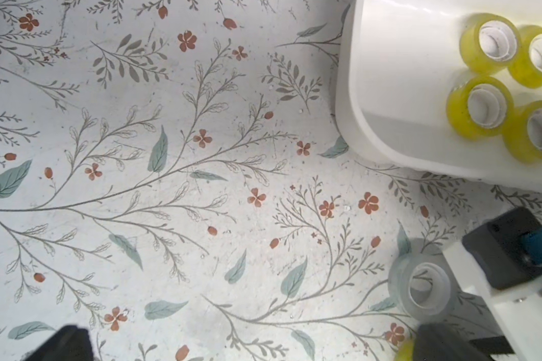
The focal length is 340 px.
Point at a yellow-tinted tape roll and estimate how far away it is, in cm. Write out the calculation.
Pixel: (536, 127)
Opposite edges: (534, 102), (539, 160)
Span in pixels = √((539 - 534)² + (160 - 102)²) = 58 px
True span ≈ 4.7 cm
Depth = focal length · true span / span in pixels = 340 · 4.7 / 58 = 27.6 cm
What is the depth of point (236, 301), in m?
0.26
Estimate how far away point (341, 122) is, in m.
0.27
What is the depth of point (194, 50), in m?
0.29
